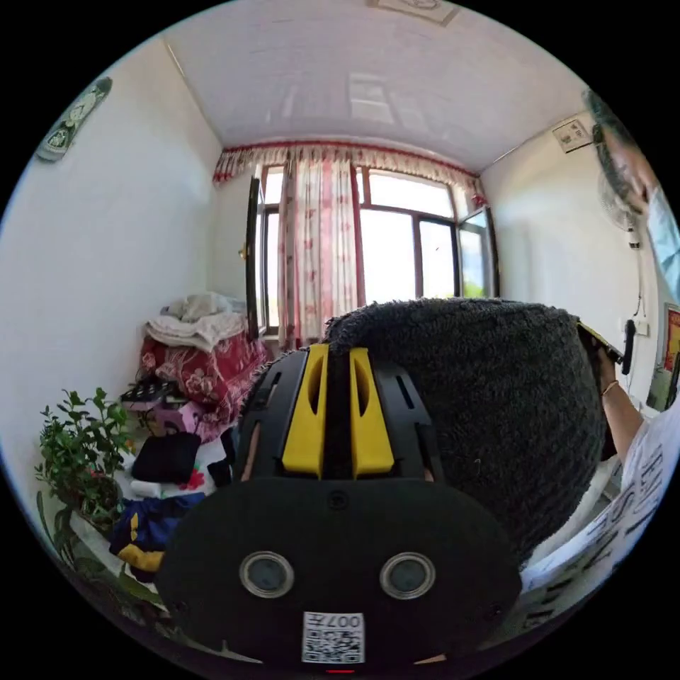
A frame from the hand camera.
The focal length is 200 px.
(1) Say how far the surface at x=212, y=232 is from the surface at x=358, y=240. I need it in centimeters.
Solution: Approx. 153 centimetres.
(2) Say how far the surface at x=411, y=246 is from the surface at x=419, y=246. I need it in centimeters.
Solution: Approx. 11 centimetres.
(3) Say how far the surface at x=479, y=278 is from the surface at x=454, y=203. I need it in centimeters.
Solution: Approx. 115 centimetres.
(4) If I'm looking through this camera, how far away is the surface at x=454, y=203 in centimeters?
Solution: Approx. 209 centimetres.
